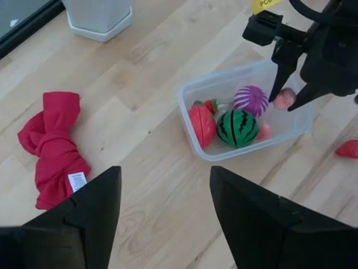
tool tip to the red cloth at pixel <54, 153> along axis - 22.7 cm
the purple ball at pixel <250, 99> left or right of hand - Right
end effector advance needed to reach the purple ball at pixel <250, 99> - 28.6 cm
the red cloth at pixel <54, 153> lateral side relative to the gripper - Left
